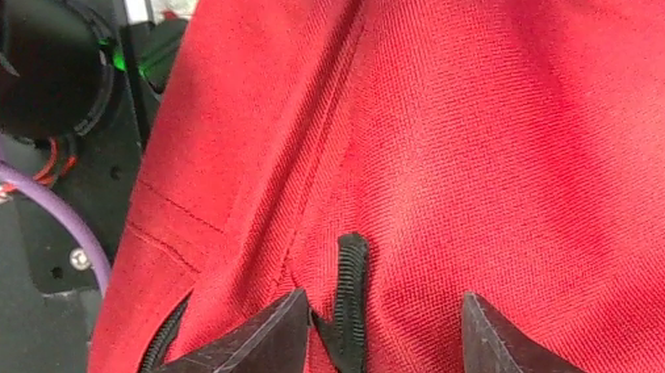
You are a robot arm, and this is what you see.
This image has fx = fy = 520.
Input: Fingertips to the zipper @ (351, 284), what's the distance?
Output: approx. 1.1 centimeters
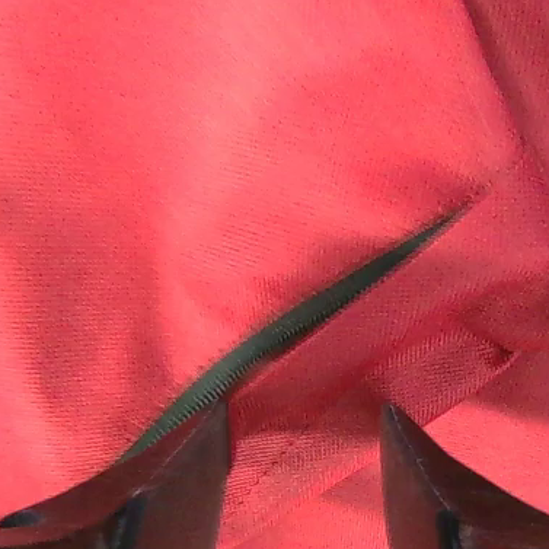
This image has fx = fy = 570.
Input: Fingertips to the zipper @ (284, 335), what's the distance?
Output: approx. 2.2 centimeters
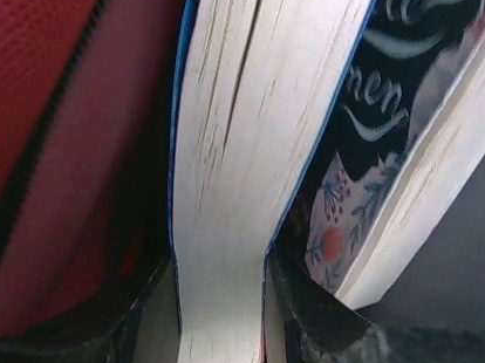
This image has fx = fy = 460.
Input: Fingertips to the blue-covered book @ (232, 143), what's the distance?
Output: approx. 5.6 centimeters
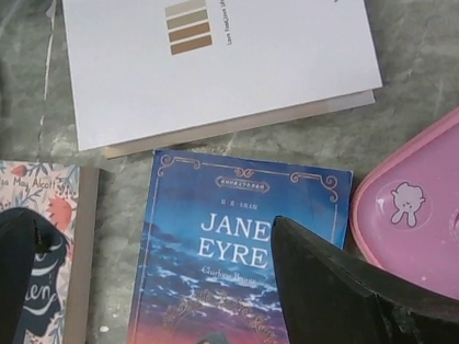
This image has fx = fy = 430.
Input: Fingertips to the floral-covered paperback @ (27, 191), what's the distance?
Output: approx. 25.1 centimeters
